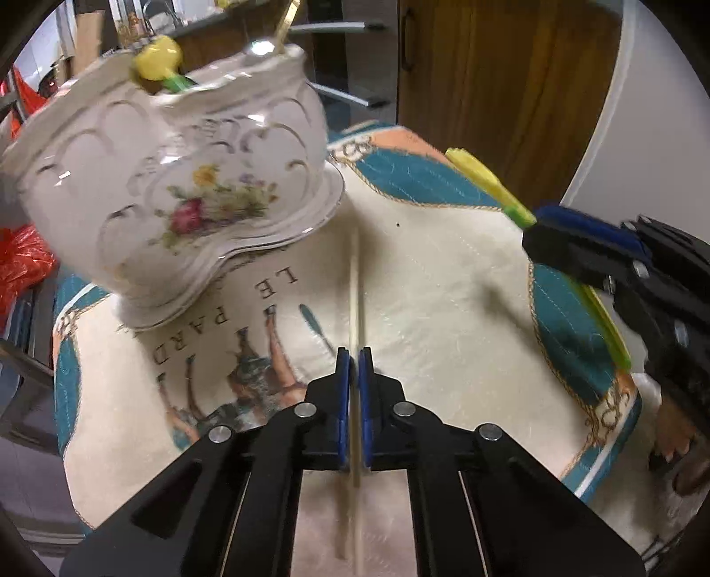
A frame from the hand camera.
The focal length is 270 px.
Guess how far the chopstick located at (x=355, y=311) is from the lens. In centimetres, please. Roughly 15.0 cm.
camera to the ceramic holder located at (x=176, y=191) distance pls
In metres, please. Roughly 0.097 m.
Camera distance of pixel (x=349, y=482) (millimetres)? Roughly 103 mm.
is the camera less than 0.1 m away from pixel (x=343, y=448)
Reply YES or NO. YES.
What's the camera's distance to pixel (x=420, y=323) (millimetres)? Roughly 145 mm.
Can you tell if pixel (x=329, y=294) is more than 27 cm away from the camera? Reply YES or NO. NO.
